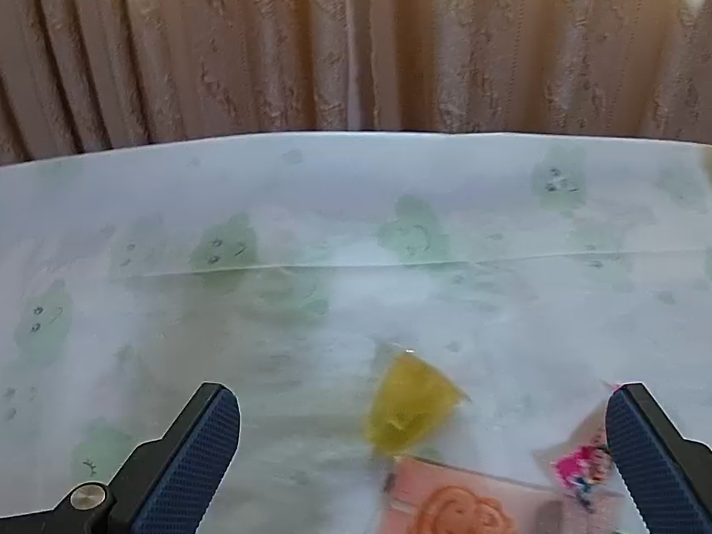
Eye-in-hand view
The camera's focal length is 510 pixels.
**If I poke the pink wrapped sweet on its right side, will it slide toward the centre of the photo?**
yes

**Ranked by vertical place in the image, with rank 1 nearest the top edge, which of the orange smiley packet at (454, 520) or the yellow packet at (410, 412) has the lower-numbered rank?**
the yellow packet

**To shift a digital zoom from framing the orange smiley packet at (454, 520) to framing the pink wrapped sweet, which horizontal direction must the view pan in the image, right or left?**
right

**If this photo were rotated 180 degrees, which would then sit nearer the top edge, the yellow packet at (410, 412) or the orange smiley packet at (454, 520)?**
the orange smiley packet

